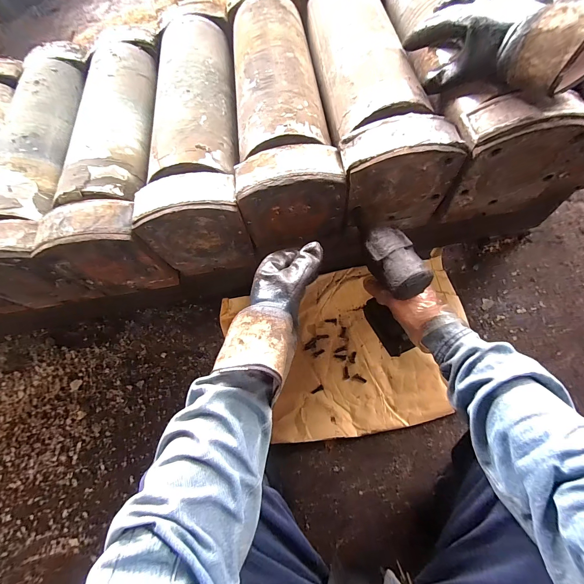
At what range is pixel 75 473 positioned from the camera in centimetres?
76.2

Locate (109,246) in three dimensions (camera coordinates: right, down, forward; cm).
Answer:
(-27.3, -6.8, 43.9)

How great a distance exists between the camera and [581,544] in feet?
0.78

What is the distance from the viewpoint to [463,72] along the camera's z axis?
409 mm

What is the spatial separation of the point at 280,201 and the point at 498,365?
13.72 inches

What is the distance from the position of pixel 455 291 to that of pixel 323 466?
0.57 metres

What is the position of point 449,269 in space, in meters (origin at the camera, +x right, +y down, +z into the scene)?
(0.458, -0.067, 0.852)

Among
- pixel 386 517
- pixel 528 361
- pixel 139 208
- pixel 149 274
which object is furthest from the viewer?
pixel 386 517

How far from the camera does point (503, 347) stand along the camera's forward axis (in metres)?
0.36

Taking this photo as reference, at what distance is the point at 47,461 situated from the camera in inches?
30.92

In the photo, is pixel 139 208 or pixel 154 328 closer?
pixel 139 208

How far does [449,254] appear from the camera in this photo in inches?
34.17

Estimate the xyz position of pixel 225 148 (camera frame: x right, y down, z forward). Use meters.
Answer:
(-0.111, -0.240, 0.488)

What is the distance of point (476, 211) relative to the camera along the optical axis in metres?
0.52

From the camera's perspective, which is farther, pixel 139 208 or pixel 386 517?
pixel 386 517

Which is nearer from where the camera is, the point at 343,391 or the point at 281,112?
the point at 281,112

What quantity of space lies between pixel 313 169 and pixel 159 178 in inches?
9.30

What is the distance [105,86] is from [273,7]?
1.193 ft

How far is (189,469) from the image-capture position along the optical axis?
0.829ft

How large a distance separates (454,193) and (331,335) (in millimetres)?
471

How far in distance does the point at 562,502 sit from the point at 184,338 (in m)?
0.84

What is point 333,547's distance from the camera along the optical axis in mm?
645

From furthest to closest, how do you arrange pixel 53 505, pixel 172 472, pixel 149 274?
pixel 53 505
pixel 149 274
pixel 172 472
